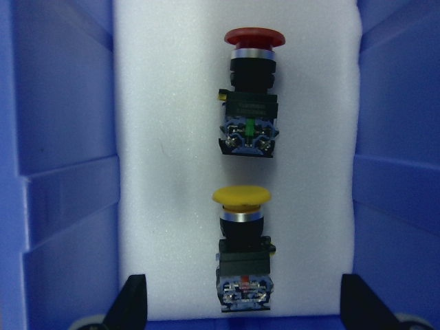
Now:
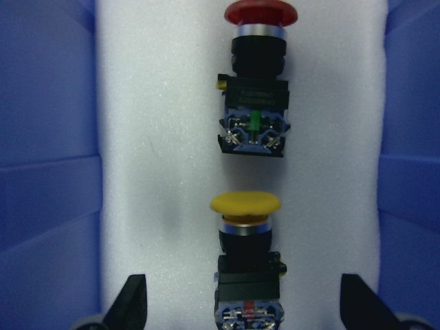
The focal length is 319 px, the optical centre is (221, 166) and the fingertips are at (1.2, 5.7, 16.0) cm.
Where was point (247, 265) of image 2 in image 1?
[243, 246]
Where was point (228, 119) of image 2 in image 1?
[227, 127]
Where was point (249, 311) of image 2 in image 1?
[245, 283]
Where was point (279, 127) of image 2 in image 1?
[269, 133]
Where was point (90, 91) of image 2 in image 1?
[109, 101]
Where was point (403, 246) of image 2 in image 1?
[372, 231]
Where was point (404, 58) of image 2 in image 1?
[374, 74]
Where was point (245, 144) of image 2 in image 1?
[241, 147]
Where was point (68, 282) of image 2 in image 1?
[91, 264]
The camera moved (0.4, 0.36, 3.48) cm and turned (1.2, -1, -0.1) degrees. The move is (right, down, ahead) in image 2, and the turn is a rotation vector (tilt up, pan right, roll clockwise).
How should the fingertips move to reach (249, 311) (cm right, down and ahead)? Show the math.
Same point in image 1: (245, 283)
Lens distortion: small
With the camera's turn undone = (245, 283) rotated by (-1.2, 1, 0.1) degrees = (251, 291)
Disparity in y = 291 - 311 = -20 px
Pixels from centre = 291 - 166 = 125 px
Depth = (focal length * move down - pixels from centre * move ahead) / disparity = (319 * 0.36 - 125 * 3.48) / (-20) = (114.84 - 435) / (-20) = -320.16 / (-20) = 16.0 cm
Right of the camera = (x - centre x) * depth / focal length = (249 - 221) * 16.0 / 319 = 1.4 cm
Down from the camera = (y - centre y) * depth / focal length = (311 - 166) * 16.0 / 319 = 7.3 cm
Offset = (right, down, depth) - fingertips = (1.4, 7.3, 16.0) - (1.2, 5.7, 16.0) = (0.2, 1.6, 0.0) cm
Between the fingers? maybe
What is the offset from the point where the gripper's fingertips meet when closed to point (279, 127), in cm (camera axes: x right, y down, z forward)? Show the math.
Same point in image 1: (269, 133)
Lens distortion: small
With the camera's turn undone = (269, 133) rotated by (-1.2, 1, 0.1) degrees = (275, 140)
Disparity in y = 140 - 127 = 13 px
Pixels from centre = 140 - 166 = -26 px
Depth = (focal length * move down - pixels from centre * move ahead) / disparity = (319 * 0.36 - (-26) * 3.48) / 13 = (114.84 - (-90.48)) / 13 = 205.32 / 13 = 15.8 cm
Right of the camera = (x - centre x) * depth / focal length = (279 - 221) * 15.8 / 319 = 2.9 cm
Down from the camera = (y - centre y) * depth / focal length = (127 - 166) * 15.8 / 319 = -1.9 cm
Offset = (right, down, depth) - fingertips = (2.9, -1.9, 15.8) - (1.2, 5.7, 16.0) = (1.7, -7.6, -0.2) cm
Between the fingers? no
